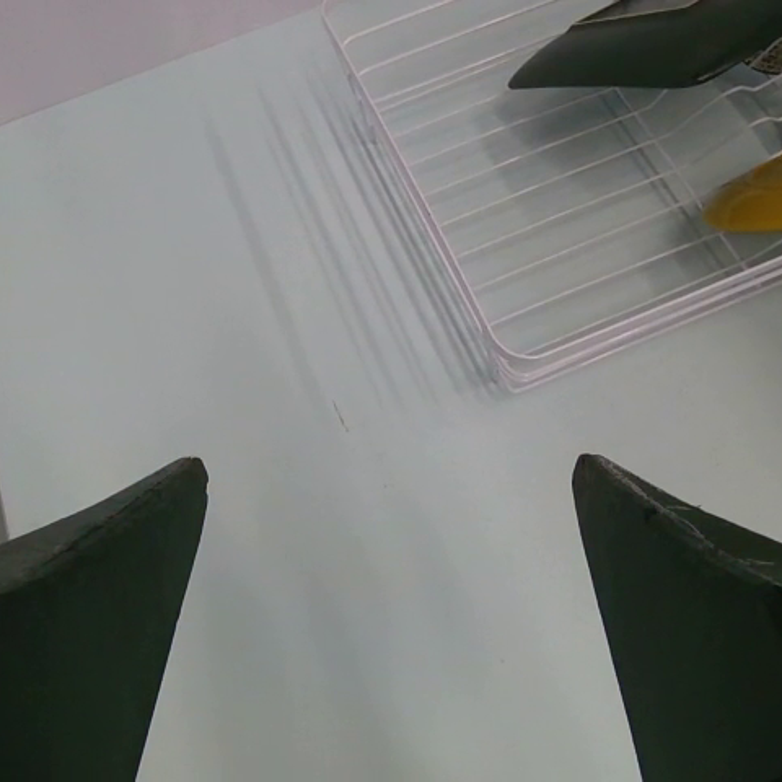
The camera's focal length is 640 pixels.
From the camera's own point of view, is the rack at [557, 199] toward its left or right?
right
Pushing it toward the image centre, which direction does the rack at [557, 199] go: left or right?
left
